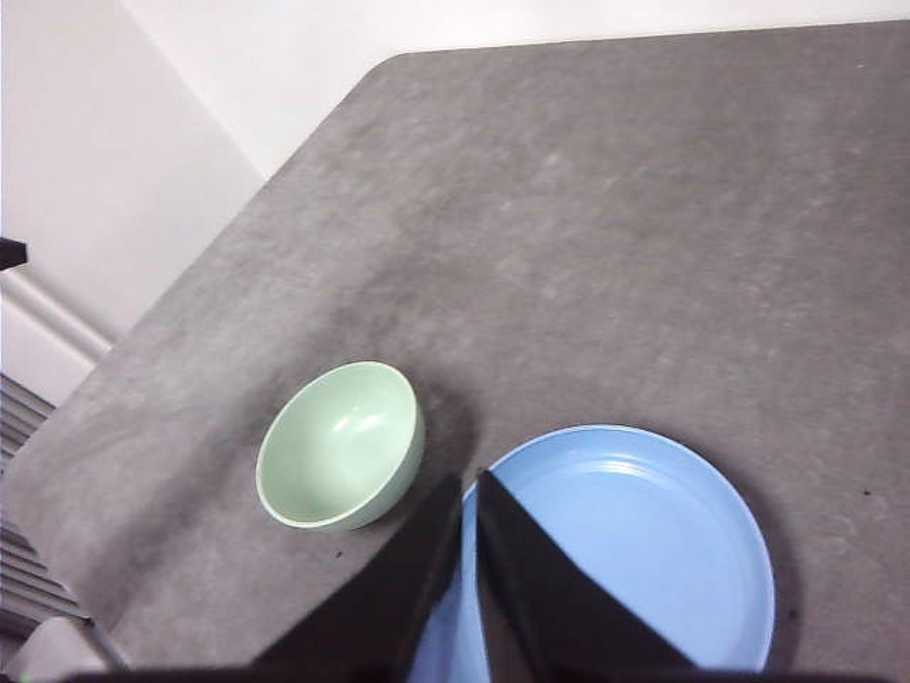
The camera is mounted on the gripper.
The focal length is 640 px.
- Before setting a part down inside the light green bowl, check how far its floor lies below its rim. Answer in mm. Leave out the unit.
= 46
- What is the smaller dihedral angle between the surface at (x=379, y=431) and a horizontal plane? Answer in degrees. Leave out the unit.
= 17
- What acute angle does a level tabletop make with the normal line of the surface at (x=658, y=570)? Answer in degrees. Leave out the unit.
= 89
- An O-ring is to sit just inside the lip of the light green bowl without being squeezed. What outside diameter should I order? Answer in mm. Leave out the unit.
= 133
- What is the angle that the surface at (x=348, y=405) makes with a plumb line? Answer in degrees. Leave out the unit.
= 41
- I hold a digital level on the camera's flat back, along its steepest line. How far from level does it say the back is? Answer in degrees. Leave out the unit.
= 45
